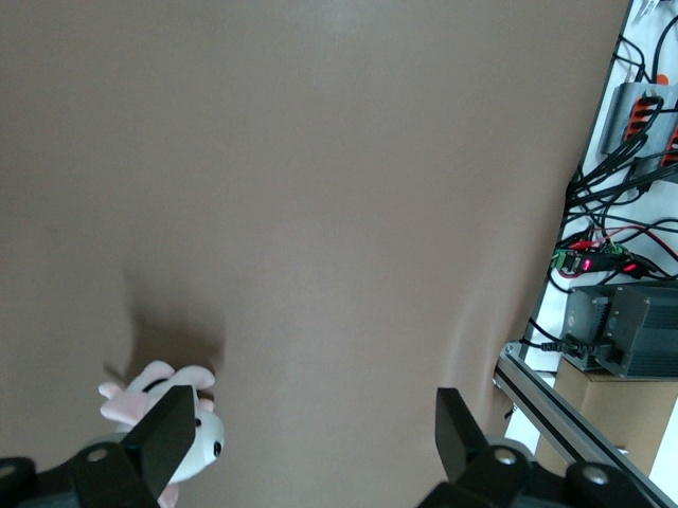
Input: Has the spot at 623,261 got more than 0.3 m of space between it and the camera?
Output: yes
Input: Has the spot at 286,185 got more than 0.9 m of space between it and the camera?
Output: no
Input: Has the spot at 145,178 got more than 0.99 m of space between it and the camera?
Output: no
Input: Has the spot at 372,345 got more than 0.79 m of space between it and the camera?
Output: no
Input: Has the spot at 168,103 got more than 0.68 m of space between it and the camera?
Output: no
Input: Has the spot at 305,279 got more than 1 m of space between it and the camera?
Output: no
